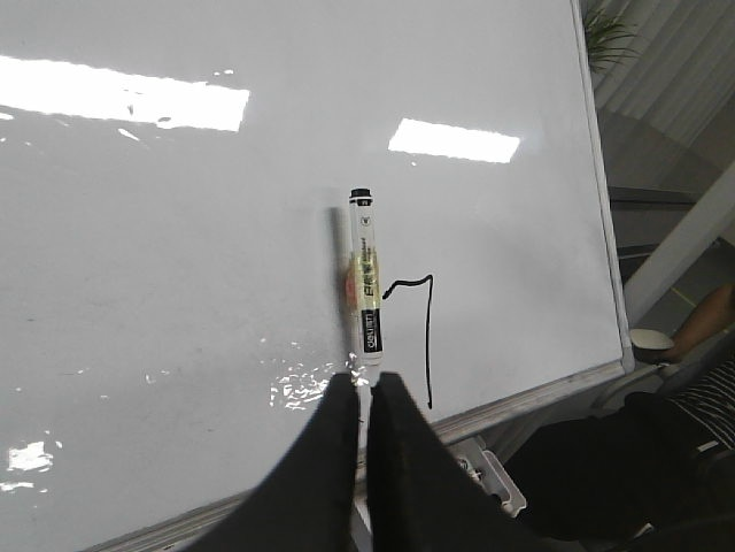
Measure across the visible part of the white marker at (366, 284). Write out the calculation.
Actual size ≈ 12.4 cm
Endpoints: (359, 188), (372, 365)
Size in pixels = √((372 − 359)² + (365 − 188)²) = 177 px
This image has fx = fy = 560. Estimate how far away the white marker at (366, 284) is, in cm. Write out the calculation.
Depth = focal length × actual size / size in pixels = 560 × 12.4 / 177 = 39.2 cm
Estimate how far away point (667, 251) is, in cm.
64.8
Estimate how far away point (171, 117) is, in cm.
33.6
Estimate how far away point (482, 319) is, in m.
0.50
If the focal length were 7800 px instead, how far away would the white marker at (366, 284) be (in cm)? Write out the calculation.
Depth = focal length × actual size / size in pixels = 7800 × 12.4 / 177 = 546.4 cm
